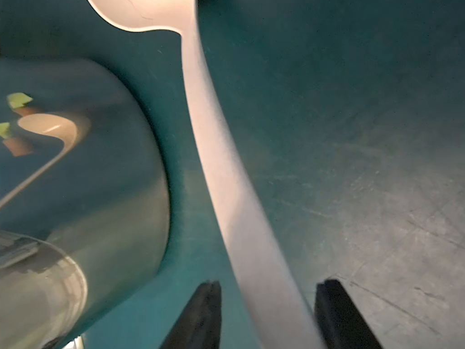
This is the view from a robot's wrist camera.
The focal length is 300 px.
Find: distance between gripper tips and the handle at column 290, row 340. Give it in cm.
2.2 cm.
